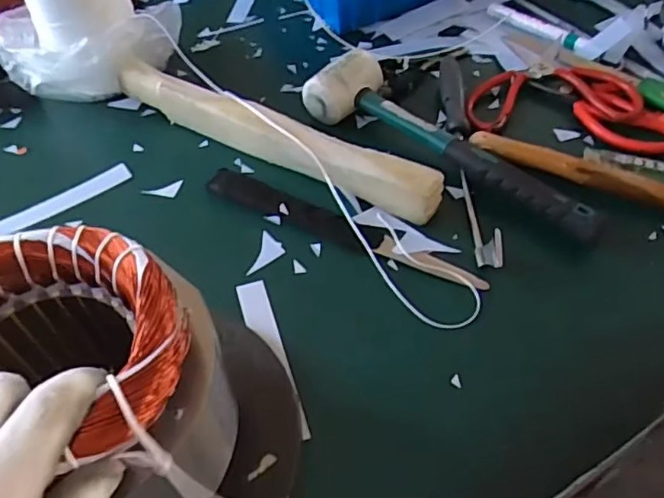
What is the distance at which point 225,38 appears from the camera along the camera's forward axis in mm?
648

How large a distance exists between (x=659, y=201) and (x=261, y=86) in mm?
379

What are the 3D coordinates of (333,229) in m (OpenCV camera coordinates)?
(0.001, -0.015, 0.454)

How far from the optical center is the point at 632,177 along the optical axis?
0.46 m

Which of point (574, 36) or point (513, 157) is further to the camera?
point (574, 36)

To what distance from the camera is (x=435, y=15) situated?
0.65 metres

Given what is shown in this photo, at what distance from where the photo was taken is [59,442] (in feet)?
0.67

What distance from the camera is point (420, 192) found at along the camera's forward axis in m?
0.44

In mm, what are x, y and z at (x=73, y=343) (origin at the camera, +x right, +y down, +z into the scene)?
(-139, 51, 310)

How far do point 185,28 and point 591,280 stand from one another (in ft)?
1.65

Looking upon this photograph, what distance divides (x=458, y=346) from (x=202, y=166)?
0.903 ft

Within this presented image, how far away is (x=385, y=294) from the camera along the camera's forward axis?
1.378ft

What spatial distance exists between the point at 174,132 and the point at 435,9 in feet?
1.07

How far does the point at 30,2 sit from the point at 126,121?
0.424 ft

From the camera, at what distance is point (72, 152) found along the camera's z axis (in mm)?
536

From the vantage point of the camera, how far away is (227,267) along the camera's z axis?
1.453ft

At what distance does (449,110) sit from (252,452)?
0.35 metres

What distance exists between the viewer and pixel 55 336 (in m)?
0.30

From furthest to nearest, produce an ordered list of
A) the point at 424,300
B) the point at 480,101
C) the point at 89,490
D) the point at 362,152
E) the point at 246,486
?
the point at 480,101
the point at 362,152
the point at 424,300
the point at 246,486
the point at 89,490

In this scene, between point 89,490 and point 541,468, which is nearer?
point 89,490

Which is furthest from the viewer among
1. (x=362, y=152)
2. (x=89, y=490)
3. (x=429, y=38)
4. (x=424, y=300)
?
(x=429, y=38)

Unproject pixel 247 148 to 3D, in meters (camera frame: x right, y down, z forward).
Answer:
(-0.073, -0.088, 0.501)

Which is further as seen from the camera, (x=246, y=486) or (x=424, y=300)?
(x=424, y=300)
